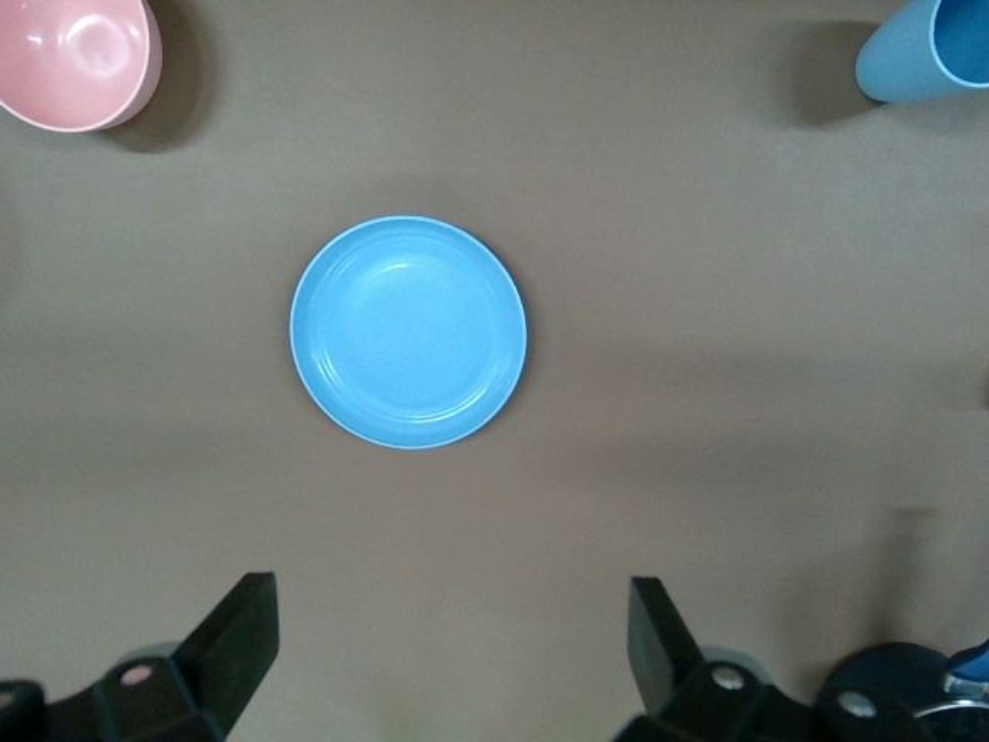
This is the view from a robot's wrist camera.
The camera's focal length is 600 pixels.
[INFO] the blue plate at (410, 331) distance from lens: 51.9 cm.
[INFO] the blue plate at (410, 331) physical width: 20.1 cm.
